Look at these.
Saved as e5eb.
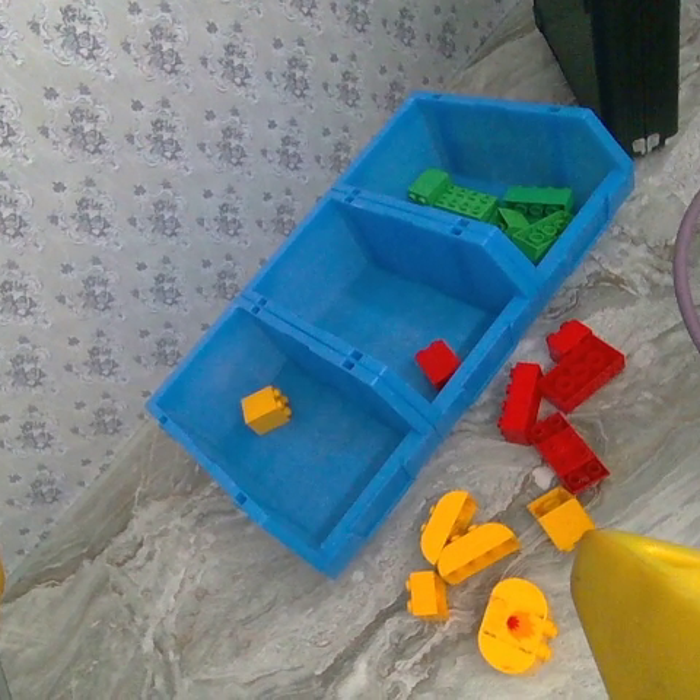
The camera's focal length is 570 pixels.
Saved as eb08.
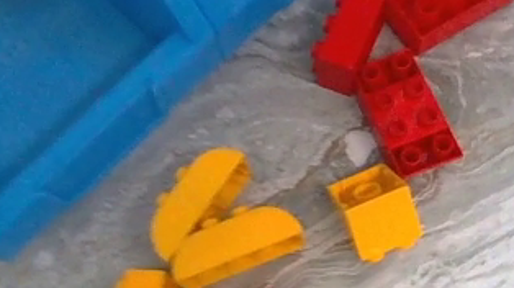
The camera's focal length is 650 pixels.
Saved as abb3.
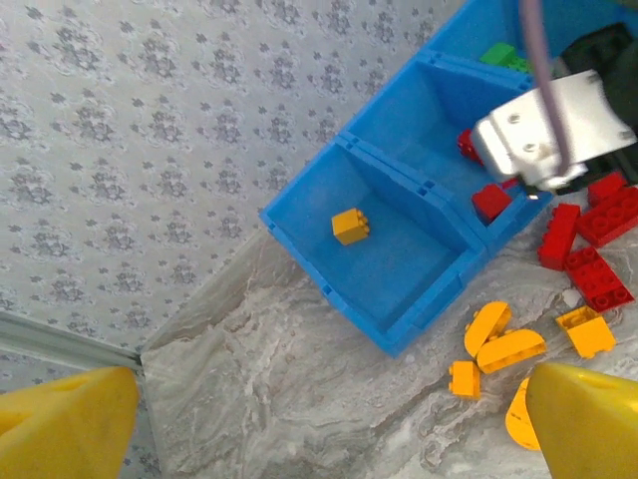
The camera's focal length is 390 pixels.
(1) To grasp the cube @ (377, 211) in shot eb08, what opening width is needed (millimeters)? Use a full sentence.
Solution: From the image, the width of the cube @ (377, 211) in shot eb08 is estimated at 33 mm.
